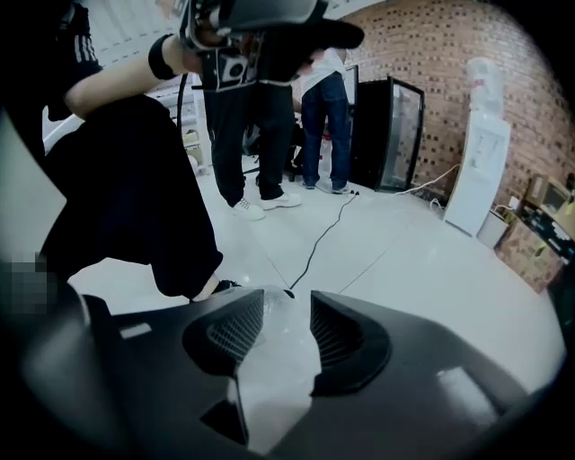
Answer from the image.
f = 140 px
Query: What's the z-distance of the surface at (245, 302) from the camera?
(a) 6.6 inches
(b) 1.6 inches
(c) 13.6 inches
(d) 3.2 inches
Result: (d)
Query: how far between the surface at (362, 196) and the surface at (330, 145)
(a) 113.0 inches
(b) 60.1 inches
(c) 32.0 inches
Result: (c)
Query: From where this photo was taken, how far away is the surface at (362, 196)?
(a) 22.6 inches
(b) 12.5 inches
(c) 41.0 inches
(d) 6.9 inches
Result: (c)
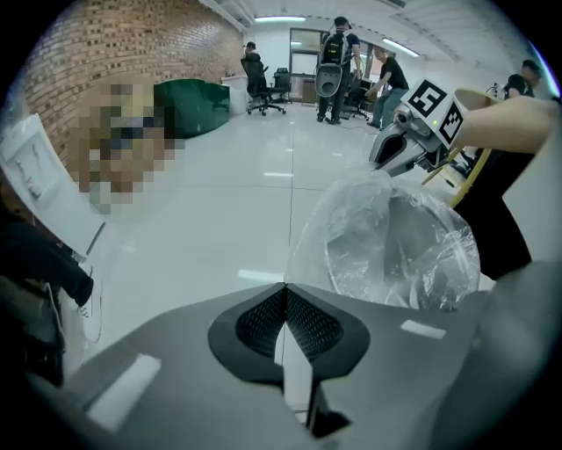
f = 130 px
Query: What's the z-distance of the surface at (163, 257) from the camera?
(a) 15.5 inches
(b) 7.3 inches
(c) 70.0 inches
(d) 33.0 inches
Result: (a)
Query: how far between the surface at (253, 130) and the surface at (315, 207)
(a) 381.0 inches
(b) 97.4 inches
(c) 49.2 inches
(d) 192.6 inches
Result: (c)
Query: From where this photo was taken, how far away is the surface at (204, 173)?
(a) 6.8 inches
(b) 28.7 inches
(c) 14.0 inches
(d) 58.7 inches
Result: (b)
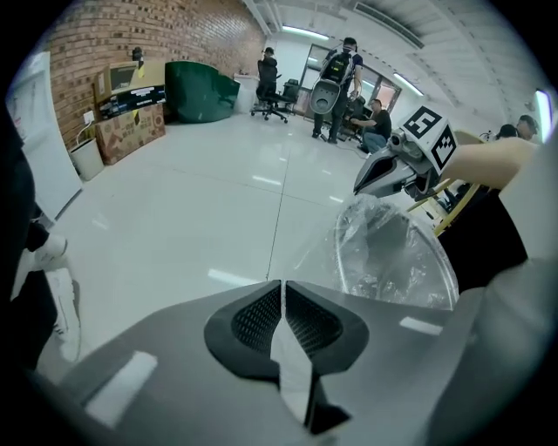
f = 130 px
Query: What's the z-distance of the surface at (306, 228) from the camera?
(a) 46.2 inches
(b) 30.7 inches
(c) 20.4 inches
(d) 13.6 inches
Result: (c)
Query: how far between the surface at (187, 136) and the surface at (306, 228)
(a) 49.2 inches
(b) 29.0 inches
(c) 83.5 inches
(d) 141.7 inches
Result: (a)
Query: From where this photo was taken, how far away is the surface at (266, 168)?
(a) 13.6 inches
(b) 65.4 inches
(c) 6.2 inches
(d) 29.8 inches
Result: (d)
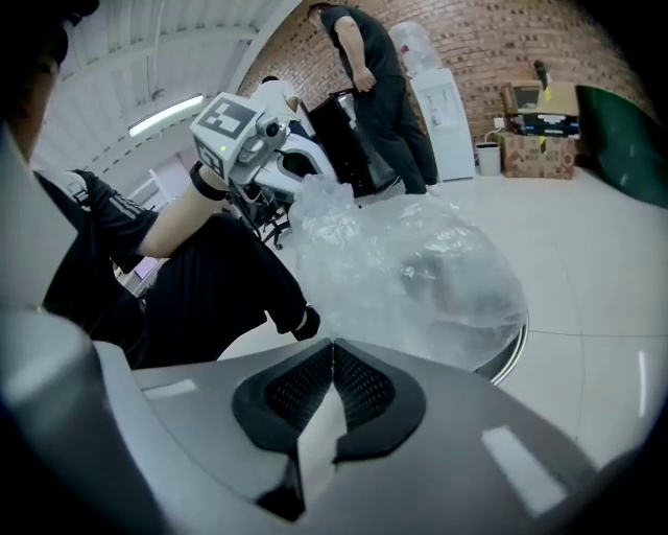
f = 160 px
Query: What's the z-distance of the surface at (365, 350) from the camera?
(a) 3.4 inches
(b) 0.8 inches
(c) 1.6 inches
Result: (a)
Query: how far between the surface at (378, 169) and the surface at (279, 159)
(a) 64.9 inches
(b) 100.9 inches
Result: (a)
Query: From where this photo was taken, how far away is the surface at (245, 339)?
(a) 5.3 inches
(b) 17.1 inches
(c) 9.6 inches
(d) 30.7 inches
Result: (d)
